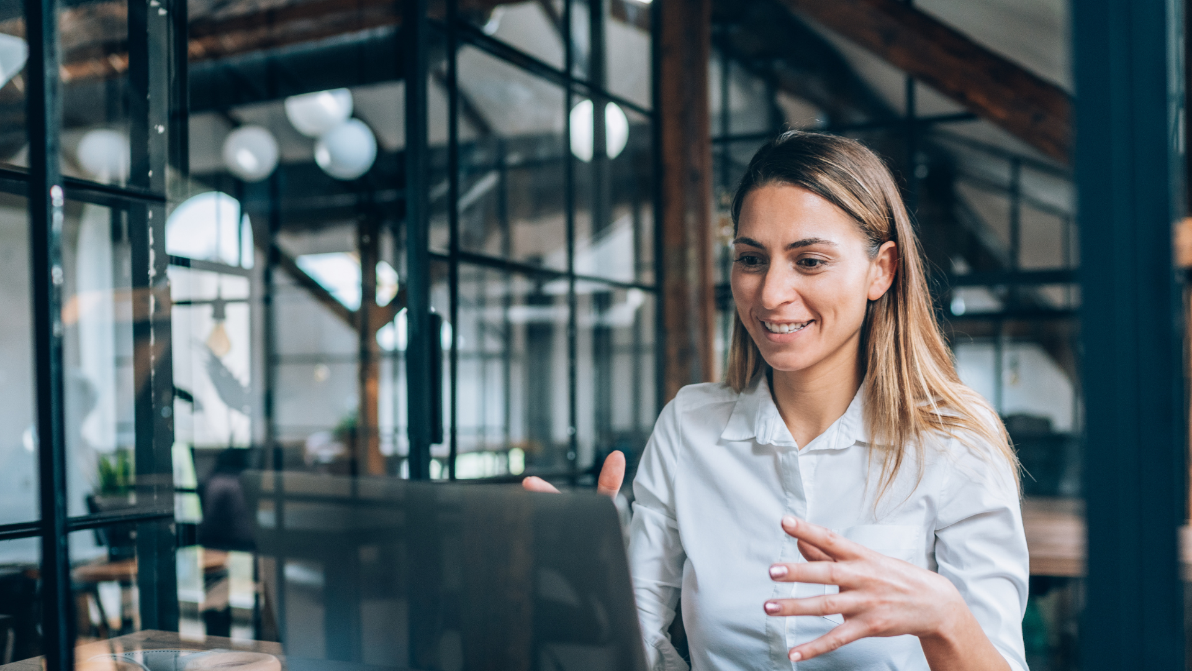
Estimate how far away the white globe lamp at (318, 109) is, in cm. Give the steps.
Edges: (286, 115), (352, 104)
Actual size ≈ 36.0 cm
Apparent size = √((352 - 286)² + (115 - 104)²) = 67 px
Focal length ≈ 820 px
Depth = focal length · actual size / apparent size = 820 · 36.0 / 67 = 440.6 cm
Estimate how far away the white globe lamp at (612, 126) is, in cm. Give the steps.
Edges: (589, 99), (589, 161)
Actual size ≈ 30.7 cm
Apparent size = 161 - 99 = 62 px
Depth = focal length · actual size / apparent size = 820 · 30.7 / 62 = 406.0 cm
